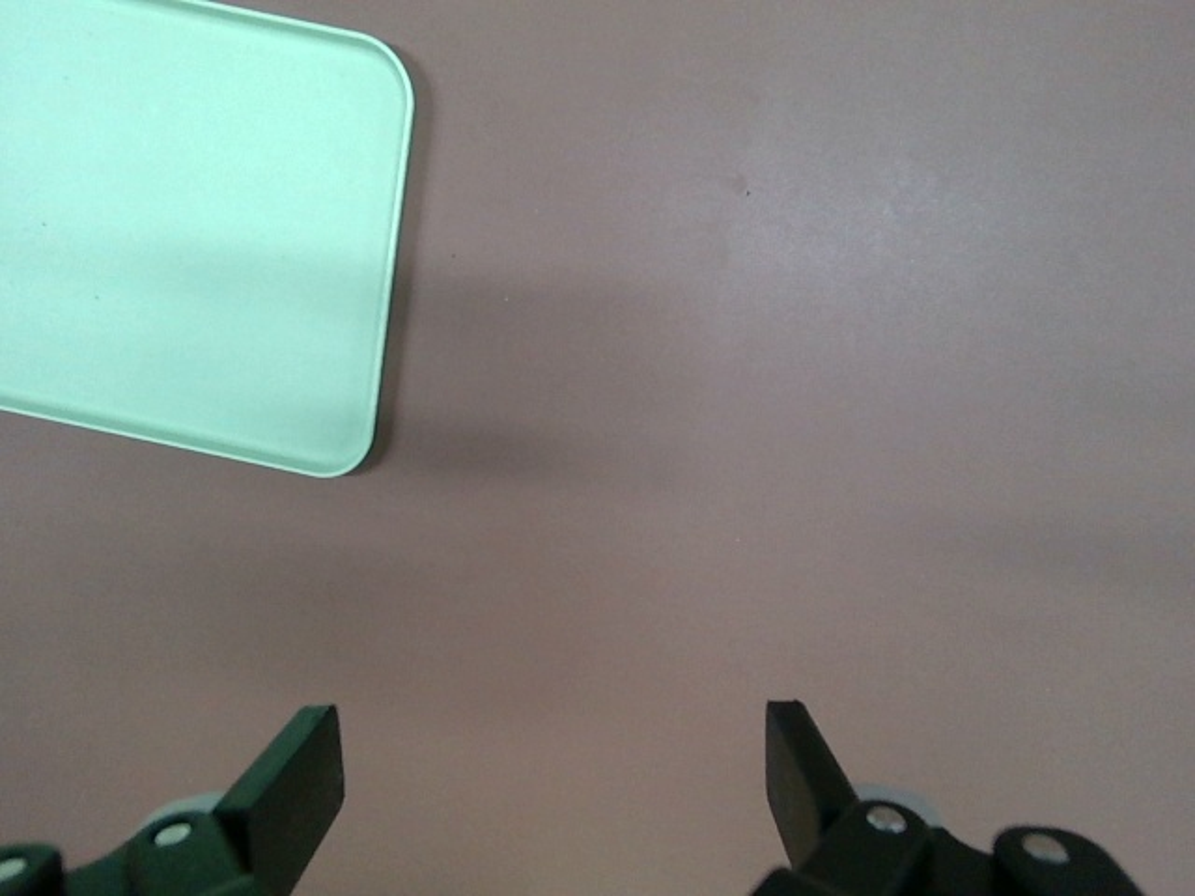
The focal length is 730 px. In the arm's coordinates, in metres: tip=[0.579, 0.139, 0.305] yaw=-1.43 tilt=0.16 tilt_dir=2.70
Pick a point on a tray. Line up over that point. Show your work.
Tray: at (206, 154)
Going straight down, the gripper lands at: (622, 425)
Error right in the picture ≈ -0.251 m
Error up in the picture ≈ 0.167 m
Picture right, in the arm's axes = (cos(yaw), sin(yaw)) = (cos(-1.43), sin(-1.43)) = (0.140, -0.990)
Picture up, in the arm's axes = (-sin(yaw), cos(yaw)) = (0.990, 0.140)
Move = error right × picture right + error up × picture up = -0.251 × (0.140, -0.990) + 0.167 × (0.990, 0.140) = (0.130, 0.272) m
New position = tip + move = (0.579, 0.139) + (0.130, 0.272) = (0.709, 0.411) m
Distance to move = √(0.130² + 0.272²) = 0.301 m
Lined up to begin with (within 0.02 m)? 0.301 ≥ 0.02, so no
